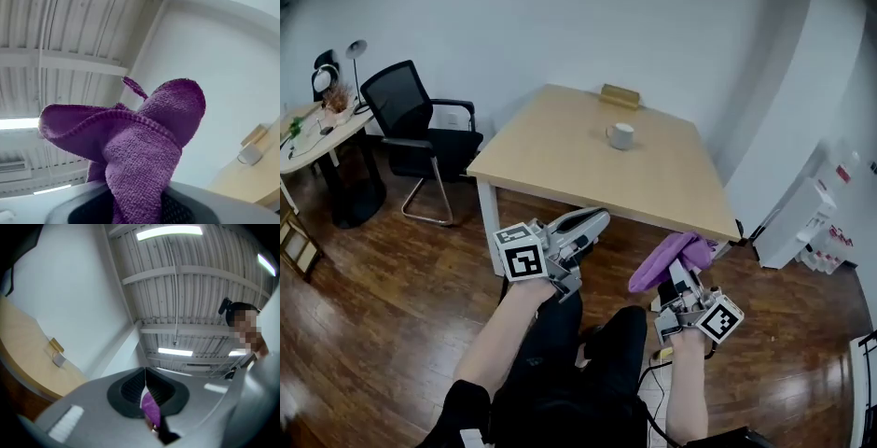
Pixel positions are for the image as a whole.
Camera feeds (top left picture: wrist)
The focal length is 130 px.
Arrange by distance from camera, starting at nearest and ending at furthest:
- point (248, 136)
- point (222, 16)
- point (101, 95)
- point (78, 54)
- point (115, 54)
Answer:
point (248, 136) → point (222, 16) → point (78, 54) → point (115, 54) → point (101, 95)

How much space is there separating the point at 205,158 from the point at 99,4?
230.2 cm

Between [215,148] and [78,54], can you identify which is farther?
[78,54]

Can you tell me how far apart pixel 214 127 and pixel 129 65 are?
1.53 m

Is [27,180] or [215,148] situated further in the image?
[27,180]

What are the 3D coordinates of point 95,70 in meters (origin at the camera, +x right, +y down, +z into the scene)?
(-0.642, -0.608, 1.735)

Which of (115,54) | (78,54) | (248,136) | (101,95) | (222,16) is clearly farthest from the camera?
(101,95)

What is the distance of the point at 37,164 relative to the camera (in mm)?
2730

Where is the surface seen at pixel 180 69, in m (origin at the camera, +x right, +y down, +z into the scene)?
(0.480, -0.509, 1.440)

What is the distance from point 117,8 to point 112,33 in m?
0.38

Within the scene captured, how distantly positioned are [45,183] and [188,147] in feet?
15.88

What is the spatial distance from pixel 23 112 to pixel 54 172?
231.8 centimetres

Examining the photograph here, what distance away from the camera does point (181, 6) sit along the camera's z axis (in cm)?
131.1

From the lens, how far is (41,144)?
86.05 inches

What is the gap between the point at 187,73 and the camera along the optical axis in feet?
4.51

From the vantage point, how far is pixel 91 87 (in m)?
2.23

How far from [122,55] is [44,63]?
4.030 feet

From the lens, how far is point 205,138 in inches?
49.12

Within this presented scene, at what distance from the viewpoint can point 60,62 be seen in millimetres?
1406

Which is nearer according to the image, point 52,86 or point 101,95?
point 52,86

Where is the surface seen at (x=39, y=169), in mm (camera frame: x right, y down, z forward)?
(-2941, 1658, 2898)

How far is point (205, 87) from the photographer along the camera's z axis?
4.025 ft

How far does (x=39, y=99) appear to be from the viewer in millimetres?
1441
